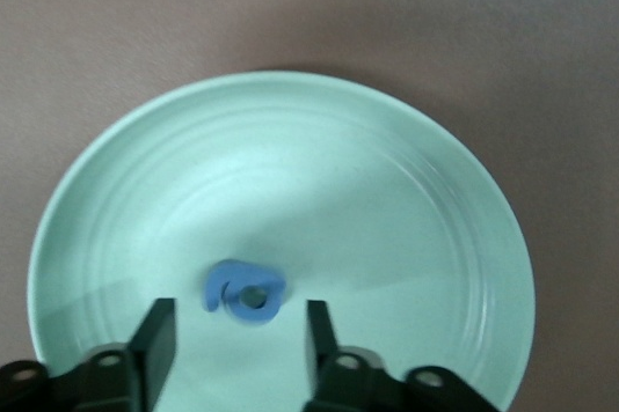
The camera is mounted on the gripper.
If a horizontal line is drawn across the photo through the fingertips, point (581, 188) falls above it.
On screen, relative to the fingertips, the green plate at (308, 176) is higher.
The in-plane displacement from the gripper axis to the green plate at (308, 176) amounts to 0.027 m to the right and 0.056 m up.
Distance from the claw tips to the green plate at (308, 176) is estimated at 0.067 m.
